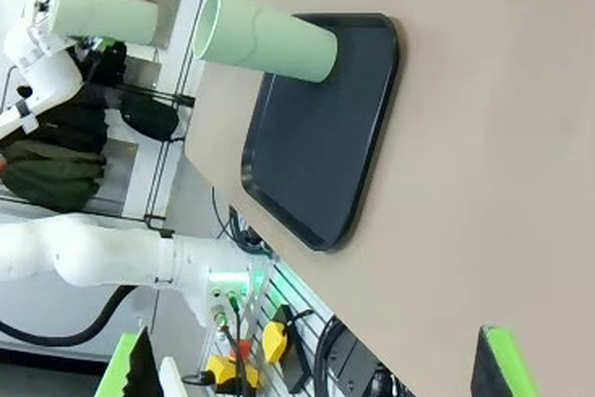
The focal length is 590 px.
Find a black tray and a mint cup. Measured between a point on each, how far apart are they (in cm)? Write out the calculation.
Black tray: at (310, 143), depth: about 72.0 cm
Mint cup: at (239, 31), depth: about 62.8 cm
Difference across the image: about 14.1 cm
Depth difference = 72.0 - 62.8 = 9.2 cm
Total distance = sqrt(difference across the image^2 + depth difference^2) = sqrt(14.1^2 + 9.2^2) = 16.8 cm
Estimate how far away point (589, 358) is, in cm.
32.7
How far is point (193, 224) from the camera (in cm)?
411.1
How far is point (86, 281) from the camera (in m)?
1.003
